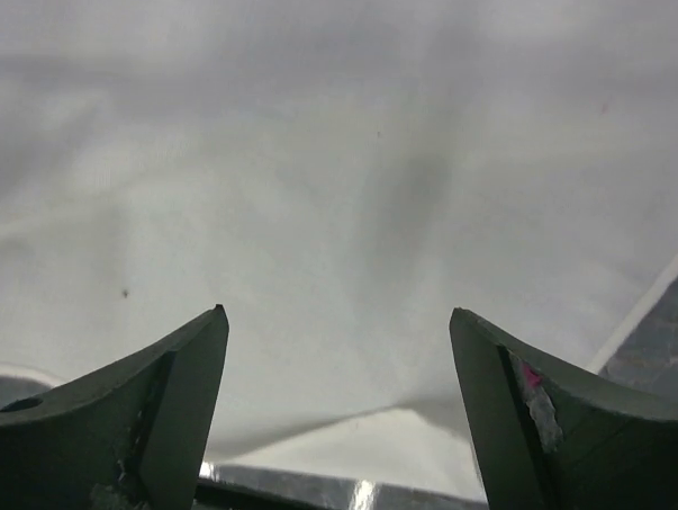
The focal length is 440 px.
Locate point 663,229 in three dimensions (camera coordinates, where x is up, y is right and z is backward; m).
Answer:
(0.014, 0.174, -0.230)

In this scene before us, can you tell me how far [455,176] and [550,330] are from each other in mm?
106

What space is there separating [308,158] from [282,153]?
14 millimetres

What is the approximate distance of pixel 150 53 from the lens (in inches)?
9.21

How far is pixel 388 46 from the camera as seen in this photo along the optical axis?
0.221 m

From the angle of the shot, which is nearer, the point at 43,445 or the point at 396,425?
the point at 43,445

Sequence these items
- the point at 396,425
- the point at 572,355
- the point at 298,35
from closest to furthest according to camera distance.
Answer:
the point at 298,35
the point at 572,355
the point at 396,425

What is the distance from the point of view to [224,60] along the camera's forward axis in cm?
23.1

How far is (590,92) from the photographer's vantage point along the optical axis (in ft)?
0.711

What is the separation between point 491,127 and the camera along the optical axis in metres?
0.226

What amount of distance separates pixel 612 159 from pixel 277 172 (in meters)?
0.177

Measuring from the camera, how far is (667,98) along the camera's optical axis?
0.701 feet

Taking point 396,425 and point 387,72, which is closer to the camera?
point 387,72

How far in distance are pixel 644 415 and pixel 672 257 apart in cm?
22.2

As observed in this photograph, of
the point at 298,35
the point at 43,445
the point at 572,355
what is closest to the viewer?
the point at 43,445

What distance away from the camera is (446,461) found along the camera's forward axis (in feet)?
0.930

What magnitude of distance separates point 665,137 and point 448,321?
5.75 inches

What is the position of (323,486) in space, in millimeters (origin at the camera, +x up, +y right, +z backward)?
(-159, -11, -300)

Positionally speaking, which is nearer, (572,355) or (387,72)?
(387,72)

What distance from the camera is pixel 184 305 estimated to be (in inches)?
10.74

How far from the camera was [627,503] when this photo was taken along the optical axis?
0.200 feet

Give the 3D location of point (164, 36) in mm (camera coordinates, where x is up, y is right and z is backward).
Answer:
(115, -91, -231)

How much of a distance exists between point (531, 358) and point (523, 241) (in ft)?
0.514
